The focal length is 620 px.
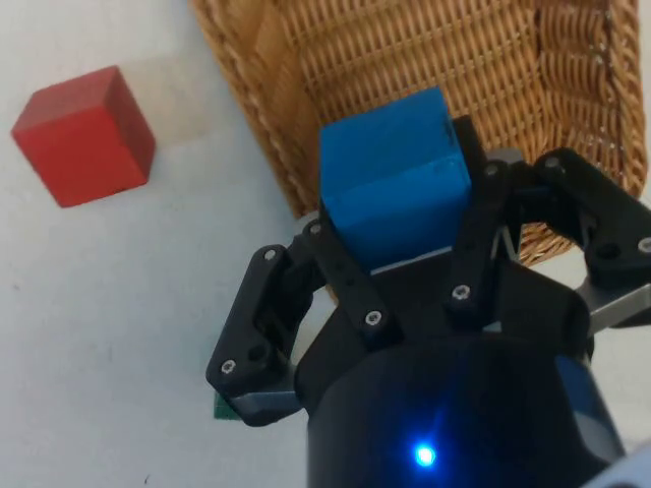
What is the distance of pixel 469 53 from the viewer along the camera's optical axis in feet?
1.127

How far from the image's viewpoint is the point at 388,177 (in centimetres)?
17.0

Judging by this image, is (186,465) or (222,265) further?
(186,465)

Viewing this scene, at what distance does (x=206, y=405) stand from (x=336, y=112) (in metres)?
0.290

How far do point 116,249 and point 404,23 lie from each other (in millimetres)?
233

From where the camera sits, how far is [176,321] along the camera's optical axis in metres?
0.462

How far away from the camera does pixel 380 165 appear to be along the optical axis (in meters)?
0.176

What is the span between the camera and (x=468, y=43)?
33.9cm

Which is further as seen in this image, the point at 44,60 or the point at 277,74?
the point at 44,60

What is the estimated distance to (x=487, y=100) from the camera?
0.360 meters

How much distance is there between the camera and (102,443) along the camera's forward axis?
0.541 metres

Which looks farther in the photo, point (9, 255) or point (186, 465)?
point (186, 465)

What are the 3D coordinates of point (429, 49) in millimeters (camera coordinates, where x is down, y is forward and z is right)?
(-112, 339, 56)

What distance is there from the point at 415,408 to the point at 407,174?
0.077 metres

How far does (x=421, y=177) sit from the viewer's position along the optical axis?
0.169m

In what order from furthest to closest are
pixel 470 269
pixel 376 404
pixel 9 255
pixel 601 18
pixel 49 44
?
pixel 9 255 → pixel 49 44 → pixel 601 18 → pixel 470 269 → pixel 376 404

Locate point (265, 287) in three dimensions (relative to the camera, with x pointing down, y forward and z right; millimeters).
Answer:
(9, 175, -17)

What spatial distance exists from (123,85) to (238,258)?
141 mm

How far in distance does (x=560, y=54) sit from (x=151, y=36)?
0.720ft

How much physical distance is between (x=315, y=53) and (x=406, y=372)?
0.255 meters

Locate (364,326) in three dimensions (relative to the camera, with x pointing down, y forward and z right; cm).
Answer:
(1.6, 13.5, 0.8)

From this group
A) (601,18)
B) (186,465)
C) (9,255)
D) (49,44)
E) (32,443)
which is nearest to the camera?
(601,18)

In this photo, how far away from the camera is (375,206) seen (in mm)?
176
